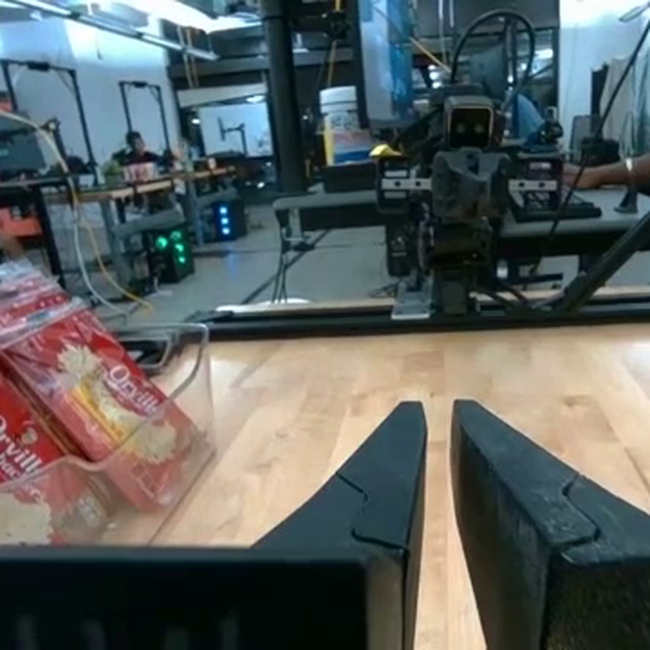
> Need to know: does aligning with the red Orville packet located at (74, 369) require a leftward move of the jaws?
yes
> Compute the distance along the gripper's forward axis from the finger tips to the red Orville packet located at (74, 369). No need to be exact.
30 cm
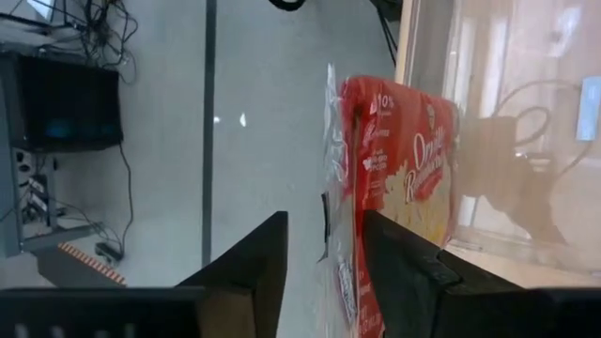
> Need to know: does aligning with the red Orville packet require a leftward move of the jaws?
no
> Compute the distance along the gripper's forward axis from the finger tips to the red Orville packet. No need to be exact.
2 cm
